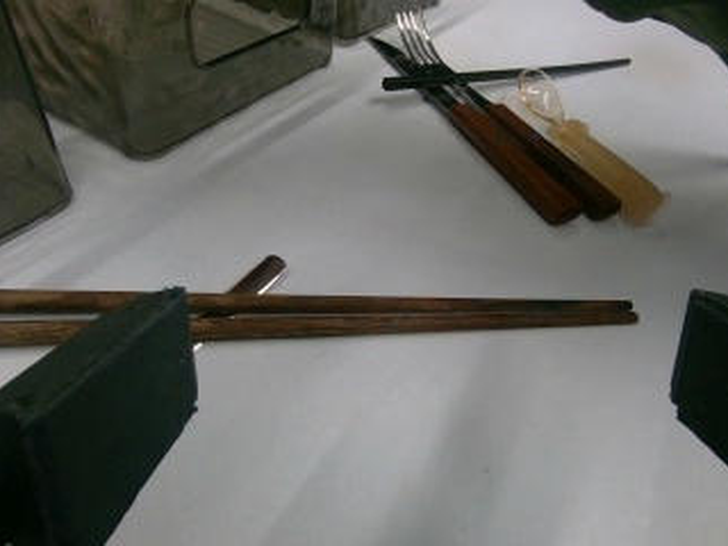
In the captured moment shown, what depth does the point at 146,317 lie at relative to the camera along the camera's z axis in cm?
7.6

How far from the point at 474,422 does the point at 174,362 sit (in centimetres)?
10.5

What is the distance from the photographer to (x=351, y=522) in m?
0.132

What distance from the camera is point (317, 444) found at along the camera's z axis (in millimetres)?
145

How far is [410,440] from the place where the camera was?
0.490ft

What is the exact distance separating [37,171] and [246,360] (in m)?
0.102

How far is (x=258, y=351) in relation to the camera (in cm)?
16.3

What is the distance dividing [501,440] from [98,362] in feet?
0.408

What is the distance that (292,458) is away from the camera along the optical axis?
0.141 meters

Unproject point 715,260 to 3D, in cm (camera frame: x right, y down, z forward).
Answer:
(17.1, -0.6, 23.0)

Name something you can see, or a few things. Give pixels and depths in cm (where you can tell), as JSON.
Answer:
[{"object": "clear spoon", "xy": [592, 142]}, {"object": "fork", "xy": [424, 37], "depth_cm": 34.3}, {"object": "wooden-handled knife", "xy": [487, 142], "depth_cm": 25.7}]

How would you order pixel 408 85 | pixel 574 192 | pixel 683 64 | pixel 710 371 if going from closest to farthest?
pixel 710 371, pixel 574 192, pixel 408 85, pixel 683 64

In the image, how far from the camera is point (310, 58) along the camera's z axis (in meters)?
0.287

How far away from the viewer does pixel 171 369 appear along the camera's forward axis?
0.081m

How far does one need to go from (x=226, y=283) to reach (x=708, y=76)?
438 millimetres

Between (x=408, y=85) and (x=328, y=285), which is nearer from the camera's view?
(x=328, y=285)

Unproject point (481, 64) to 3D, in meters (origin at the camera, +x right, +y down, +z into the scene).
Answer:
(0.082, -0.146, 0.343)

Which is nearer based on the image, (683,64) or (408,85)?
(408,85)
